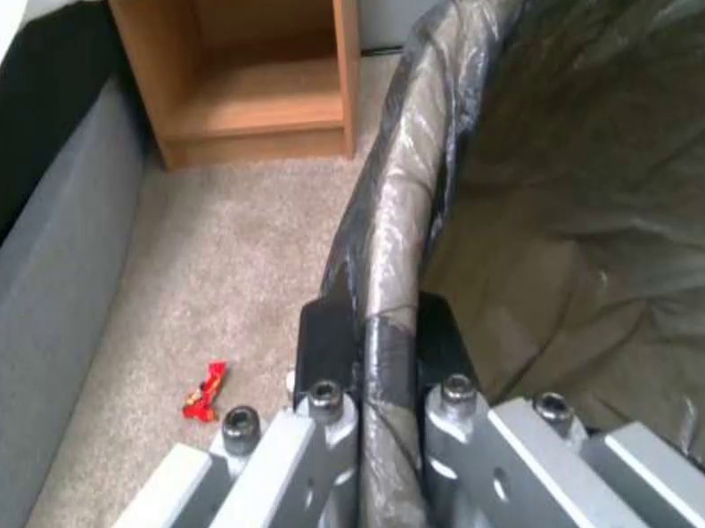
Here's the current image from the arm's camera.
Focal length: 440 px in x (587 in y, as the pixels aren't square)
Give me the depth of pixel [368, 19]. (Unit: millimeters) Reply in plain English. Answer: 1067 mm or so.
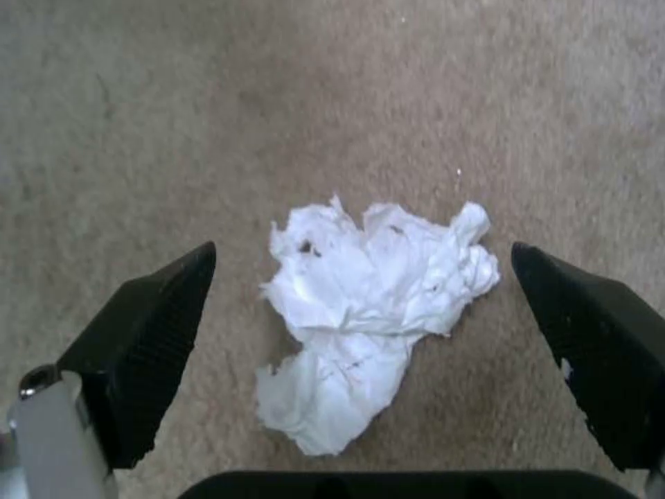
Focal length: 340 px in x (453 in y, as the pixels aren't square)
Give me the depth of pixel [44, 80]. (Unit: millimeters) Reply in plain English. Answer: 181 mm or so.
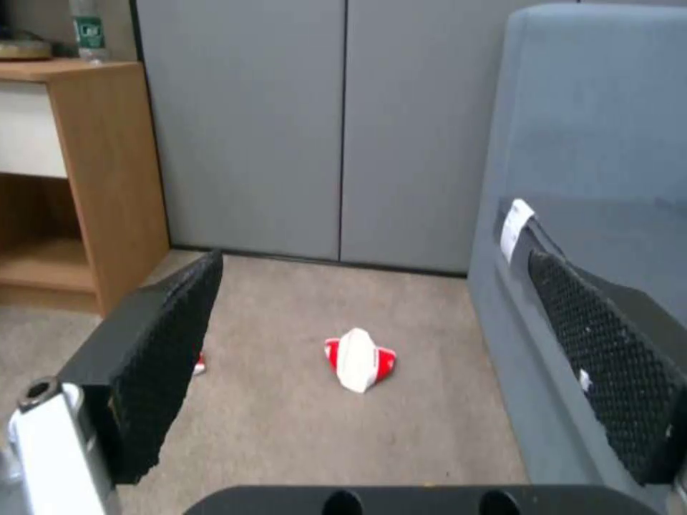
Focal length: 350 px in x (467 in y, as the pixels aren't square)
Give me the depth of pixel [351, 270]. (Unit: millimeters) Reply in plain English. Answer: 1155 mm or so.
